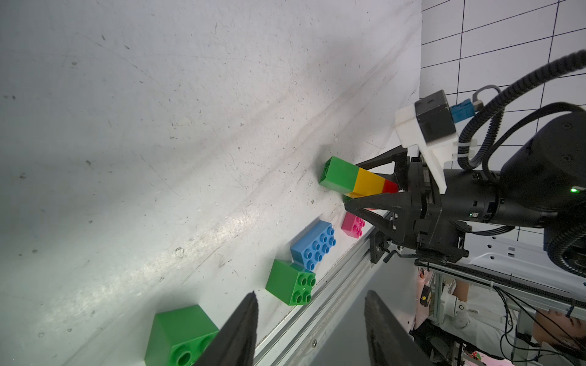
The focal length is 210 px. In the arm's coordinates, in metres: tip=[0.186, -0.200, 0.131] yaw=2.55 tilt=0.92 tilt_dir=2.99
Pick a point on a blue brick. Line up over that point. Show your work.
Blue brick: pixel (313, 246)
Spot straight below the gripper: (303, 300)
Error right in the picture ≈ 0.129 m
Error up in the picture ≈ -0.041 m (measured parallel to the ground, though from here the point appears above the landing spot)
Picture right, in the arm's axes = (cos(yaw), sin(yaw)) = (cos(2.55), sin(2.55)) = (-0.830, 0.558)
Picture up, in the arm's axes = (-sin(yaw), cos(yaw)) = (-0.558, -0.830)
Move = error right × picture right + error up × picture up = 0.129 × (-0.830, 0.558) + (-0.041) × (-0.558, -0.830) = (-0.084, 0.106) m
Target = tip + move = (0.186, -0.200) + (-0.084, 0.106) = (0.102, -0.094) m
Length of the move = √((-0.084)² + 0.106²) = 0.135 m
Lined up before moving (within 0.02 m)? 0.135 ≥ 0.02, so no
